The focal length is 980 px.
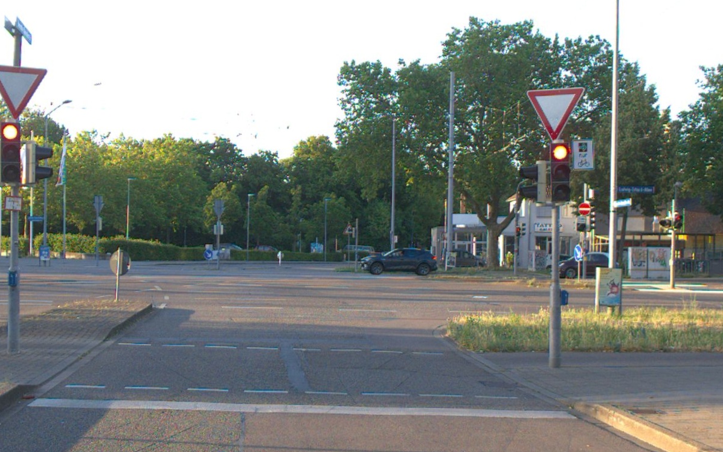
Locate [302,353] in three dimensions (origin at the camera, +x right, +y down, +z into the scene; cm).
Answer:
(-92, 191, 1528)

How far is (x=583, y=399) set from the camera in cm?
1097

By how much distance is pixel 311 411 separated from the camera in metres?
9.68

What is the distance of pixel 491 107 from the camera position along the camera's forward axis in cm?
6472

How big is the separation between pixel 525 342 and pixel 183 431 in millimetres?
9662

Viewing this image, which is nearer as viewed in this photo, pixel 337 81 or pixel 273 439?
pixel 273 439

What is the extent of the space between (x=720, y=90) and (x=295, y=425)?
72.5 m

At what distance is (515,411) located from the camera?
10.2 metres

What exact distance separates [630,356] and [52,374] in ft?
29.3

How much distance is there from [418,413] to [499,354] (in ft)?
21.2

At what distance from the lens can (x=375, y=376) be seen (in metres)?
12.8

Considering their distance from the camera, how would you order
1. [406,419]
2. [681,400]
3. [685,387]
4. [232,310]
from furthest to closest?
1. [232,310]
2. [685,387]
3. [681,400]
4. [406,419]

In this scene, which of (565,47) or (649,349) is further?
(565,47)

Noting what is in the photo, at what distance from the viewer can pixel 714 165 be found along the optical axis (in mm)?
72701

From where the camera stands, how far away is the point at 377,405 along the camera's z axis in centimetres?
1031

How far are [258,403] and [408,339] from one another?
7.94m

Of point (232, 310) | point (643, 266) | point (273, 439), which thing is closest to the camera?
point (273, 439)

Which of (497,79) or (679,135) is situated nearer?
(497,79)

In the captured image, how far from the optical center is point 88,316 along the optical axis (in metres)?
18.8

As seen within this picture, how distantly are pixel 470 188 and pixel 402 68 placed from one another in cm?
1019

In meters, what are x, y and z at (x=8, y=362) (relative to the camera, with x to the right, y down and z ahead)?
(-4.73, 1.73, 12.76)

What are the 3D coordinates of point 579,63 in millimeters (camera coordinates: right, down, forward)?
(14930, -10652, 68508)

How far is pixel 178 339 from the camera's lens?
1637cm
